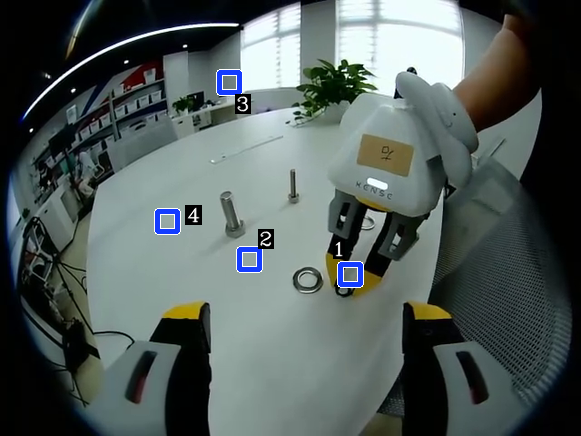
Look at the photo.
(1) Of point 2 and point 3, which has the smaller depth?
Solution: point 2
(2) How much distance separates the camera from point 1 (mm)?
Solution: 227 mm
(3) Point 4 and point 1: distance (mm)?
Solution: 335 mm
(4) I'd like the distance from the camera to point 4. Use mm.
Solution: 307 mm
